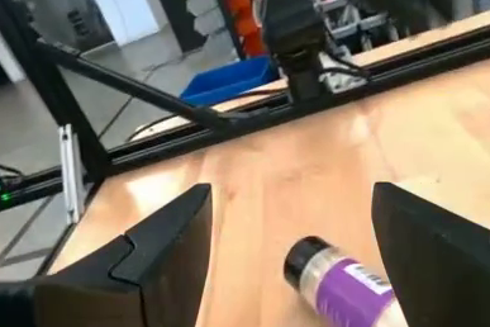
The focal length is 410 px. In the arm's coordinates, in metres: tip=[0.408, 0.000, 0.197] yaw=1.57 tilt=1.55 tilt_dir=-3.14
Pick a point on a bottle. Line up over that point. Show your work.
Bottle: at (346, 287)
Where the gripper would land: below the image
Error right in the image ≈ 0.002 m
Error up in the image ≈ 0.116 m
Image right, in the arm's axes = (cos(yaw), sin(yaw)) = (cos(1.57), sin(1.57)) = (0.001, 1.000)
Image up, in the arm's axes = (-sin(yaw), cos(yaw)) = (-1.000, 0.001)
Move = error right × image right + error up × image up = 0.002 × (0.001, 1.000) + 0.116 × (-1.000, 0.001) = (-0.116, 0.002) m
Goal = tip + move = (0.408, 0.000) + (-0.116, 0.002) = (0.292, 0.002) m
Distance to move = √((-0.116)² + 0.002²) = 0.116 m
Lined up to begin with (within 0.02 m)? 0.116 ≥ 0.02, so no
